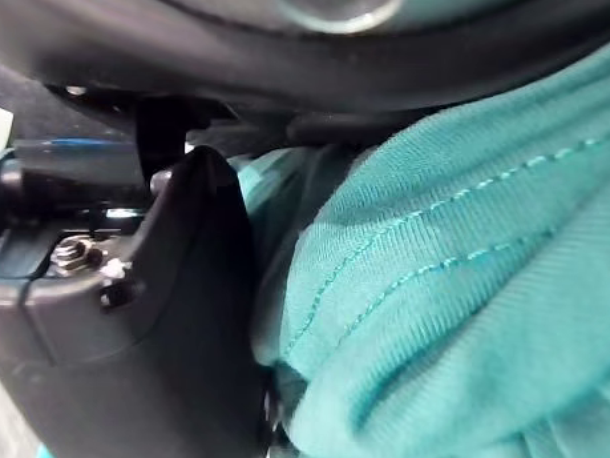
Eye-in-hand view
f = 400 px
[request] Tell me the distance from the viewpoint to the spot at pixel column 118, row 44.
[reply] 46 millimeters.
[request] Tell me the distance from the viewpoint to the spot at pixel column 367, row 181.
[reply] 60 millimeters.
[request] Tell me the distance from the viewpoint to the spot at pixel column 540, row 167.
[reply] 50 millimeters.
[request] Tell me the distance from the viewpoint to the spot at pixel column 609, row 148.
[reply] 47 millimeters.
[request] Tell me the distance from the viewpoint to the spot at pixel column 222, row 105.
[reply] 62 millimeters.
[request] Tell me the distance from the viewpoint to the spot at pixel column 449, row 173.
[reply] 54 millimeters.
